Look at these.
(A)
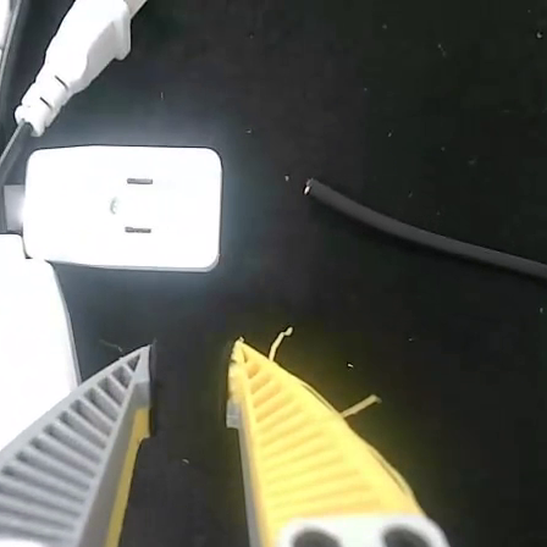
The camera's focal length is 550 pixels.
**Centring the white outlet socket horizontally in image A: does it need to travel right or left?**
right

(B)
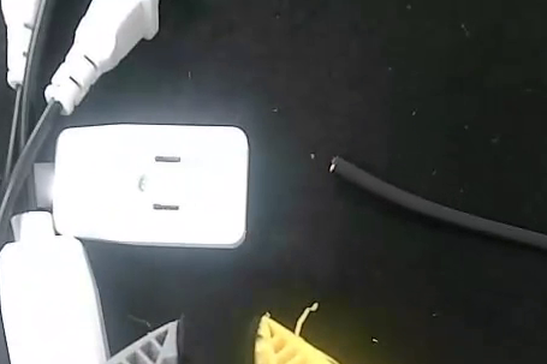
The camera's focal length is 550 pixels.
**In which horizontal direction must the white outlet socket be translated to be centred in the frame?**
right

